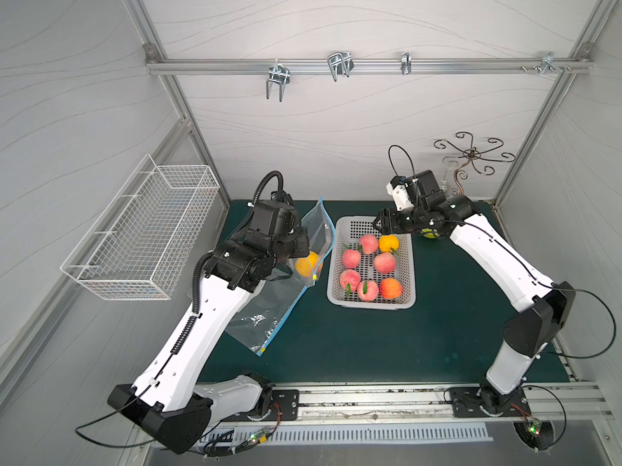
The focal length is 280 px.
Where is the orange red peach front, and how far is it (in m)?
(390, 288), 0.903 m
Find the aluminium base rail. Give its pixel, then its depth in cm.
(396, 400), 76.5 cm
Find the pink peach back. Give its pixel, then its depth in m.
(369, 243), 1.016 m
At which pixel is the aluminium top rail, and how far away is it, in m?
(522, 66), 0.801 m
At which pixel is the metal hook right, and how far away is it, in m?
(547, 62), 0.780 m
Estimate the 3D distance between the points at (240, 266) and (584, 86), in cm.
103.8
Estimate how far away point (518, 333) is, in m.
0.484
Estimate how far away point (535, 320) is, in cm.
43.7
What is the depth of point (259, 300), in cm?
92.5
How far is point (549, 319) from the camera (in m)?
0.447
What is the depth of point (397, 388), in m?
0.784
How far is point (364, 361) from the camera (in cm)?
82.5
